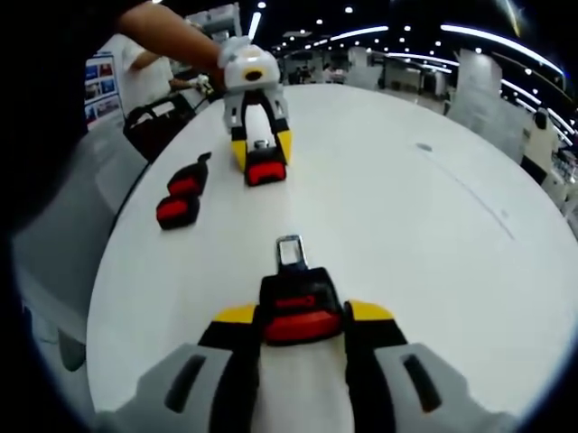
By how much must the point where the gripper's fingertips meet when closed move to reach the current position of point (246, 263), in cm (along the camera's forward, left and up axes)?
(3.1, 4.7, 2.5)

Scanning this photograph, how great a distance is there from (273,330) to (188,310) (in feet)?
0.27

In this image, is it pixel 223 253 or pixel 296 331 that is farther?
pixel 223 253

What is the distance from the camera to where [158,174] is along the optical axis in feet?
1.03

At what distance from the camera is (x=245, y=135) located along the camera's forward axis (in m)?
0.24

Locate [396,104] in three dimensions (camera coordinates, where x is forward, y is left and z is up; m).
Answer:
(0.669, -0.468, 0.543)

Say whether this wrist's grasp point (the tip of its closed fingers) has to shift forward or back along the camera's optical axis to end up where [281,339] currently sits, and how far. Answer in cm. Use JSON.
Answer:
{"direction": "back", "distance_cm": 3.0}

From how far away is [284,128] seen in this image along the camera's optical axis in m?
0.25

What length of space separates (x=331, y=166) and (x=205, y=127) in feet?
1.64

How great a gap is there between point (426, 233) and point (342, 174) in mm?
131

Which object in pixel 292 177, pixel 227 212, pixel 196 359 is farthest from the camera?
pixel 292 177

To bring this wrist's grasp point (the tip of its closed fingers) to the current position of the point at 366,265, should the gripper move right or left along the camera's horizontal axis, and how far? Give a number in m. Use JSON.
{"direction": "right", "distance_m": 0.054}

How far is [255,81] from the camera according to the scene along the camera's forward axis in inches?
7.80

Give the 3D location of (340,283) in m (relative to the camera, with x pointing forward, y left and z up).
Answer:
(0.137, -0.034, -0.048)

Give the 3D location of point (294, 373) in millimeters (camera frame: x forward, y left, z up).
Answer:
(93, 1, -98)

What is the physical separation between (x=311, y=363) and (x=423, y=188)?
0.795ft

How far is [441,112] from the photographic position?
3168mm

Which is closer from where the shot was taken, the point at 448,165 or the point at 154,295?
the point at 154,295

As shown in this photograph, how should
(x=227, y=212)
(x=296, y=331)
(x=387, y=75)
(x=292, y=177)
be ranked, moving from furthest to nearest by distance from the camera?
(x=387, y=75)
(x=292, y=177)
(x=227, y=212)
(x=296, y=331)

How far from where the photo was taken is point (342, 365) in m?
0.09

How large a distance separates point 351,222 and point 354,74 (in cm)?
171.3

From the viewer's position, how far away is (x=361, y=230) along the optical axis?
0.17m

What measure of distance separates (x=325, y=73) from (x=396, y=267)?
5655mm

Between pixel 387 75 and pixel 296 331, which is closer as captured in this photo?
pixel 296 331

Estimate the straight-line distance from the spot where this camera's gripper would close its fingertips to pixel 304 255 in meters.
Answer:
0.04

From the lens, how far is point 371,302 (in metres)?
0.12

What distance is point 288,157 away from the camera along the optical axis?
25.8cm
